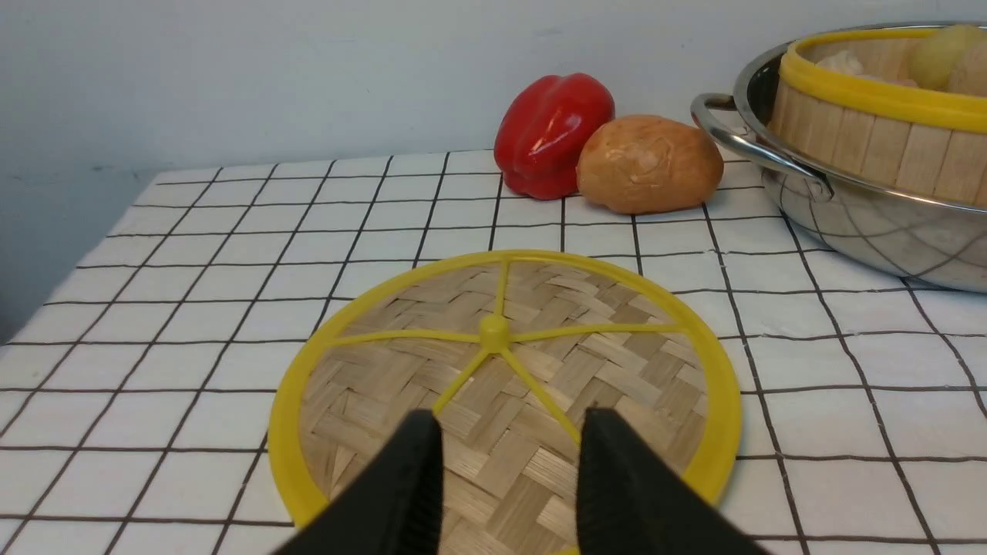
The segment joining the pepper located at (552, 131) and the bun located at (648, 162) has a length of 2.7 inches.
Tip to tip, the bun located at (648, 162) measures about 3.6 inches.
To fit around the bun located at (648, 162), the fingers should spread 2.4 inches.
